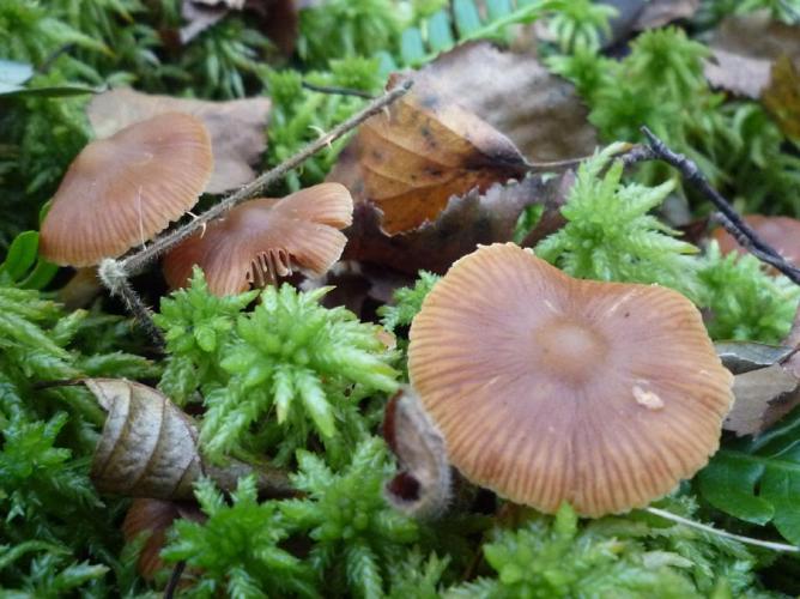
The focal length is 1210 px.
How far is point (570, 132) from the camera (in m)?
0.222
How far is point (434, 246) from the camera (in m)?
0.190
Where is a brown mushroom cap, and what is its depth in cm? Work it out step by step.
Location: (567, 382)
Edge pixels: (411, 327), (717, 437)
Size in the image = sqrt((717 - 411)^2 + (437 - 327)^2) = 325 px
Actual size: about 4.1 cm
Distance from the camera = focal length * actual size / size in the image = 1210 * 4.1 / 325 = 15.3 cm
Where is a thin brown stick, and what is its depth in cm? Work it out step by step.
Location: (259, 182)
Edge pixels: (122, 271), (412, 82)
Size in the image = sqrt((412 - 122)^2 + (271 - 82)^2) = 346 px
Actual size: about 5.2 cm
Distance from the camera = focal length * actual size / size in the image = 1210 * 5.2 / 346 = 18.2 cm
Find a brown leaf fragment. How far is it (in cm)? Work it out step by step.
Location: (446, 229)
Edge pixels: (345, 255), (558, 183)
Size in the image = sqrt((558 - 345)^2 + (255 - 183)^2) = 225 px
Actual size: about 3.5 cm
Distance from the camera = focal length * actual size / size in the image = 1210 * 3.5 / 225 = 18.8 cm
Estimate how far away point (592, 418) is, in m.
0.149
